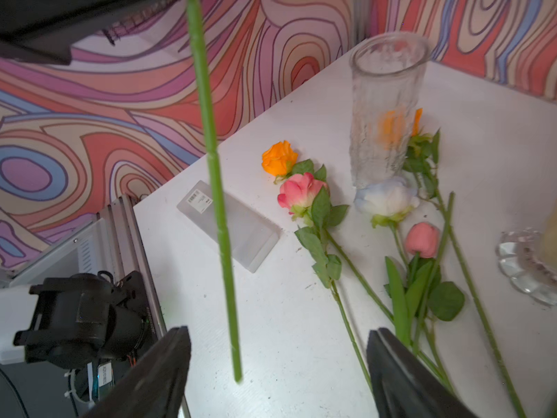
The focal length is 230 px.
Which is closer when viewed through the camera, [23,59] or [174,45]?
[23,59]

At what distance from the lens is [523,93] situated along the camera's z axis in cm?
41.2

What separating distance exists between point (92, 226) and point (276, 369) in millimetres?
500

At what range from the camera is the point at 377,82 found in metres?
0.245

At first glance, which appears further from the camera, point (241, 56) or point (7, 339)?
point (241, 56)

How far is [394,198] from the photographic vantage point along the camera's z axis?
0.316 meters

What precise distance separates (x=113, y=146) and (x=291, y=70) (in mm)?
457

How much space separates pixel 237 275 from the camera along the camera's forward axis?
38.7cm

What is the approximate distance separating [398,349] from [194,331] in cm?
35.7

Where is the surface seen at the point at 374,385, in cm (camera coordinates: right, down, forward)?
(3.5, 5.9, 8.4)

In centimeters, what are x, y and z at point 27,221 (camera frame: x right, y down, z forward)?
(-51.5, 2.4, 49.0)

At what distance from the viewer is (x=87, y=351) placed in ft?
0.898

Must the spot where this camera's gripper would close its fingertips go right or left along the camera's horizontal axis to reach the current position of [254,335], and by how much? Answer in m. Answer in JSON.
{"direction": "left", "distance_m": 0.037}

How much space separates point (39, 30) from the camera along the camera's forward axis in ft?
0.274

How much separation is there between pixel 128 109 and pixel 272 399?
0.536 m

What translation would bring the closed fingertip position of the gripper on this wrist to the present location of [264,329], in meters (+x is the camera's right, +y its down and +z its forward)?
(-0.022, 0.110, 0.238)

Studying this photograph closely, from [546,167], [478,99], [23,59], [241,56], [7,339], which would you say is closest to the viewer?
[23,59]

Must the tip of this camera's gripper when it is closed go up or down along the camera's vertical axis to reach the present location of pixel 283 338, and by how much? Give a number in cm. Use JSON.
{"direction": "down", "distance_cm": 11.5}

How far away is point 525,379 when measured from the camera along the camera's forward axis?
0.780 ft

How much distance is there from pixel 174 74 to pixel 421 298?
56.9cm

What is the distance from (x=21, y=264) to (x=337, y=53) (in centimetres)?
92.3

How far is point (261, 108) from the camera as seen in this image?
638 mm

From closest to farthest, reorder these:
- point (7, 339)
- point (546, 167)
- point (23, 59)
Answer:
1. point (23, 59)
2. point (7, 339)
3. point (546, 167)

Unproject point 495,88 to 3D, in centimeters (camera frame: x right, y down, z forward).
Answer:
(41.2, -21.2, 43.3)

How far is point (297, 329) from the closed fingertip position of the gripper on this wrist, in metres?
0.250

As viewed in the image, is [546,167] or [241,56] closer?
[546,167]

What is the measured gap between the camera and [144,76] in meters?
0.460
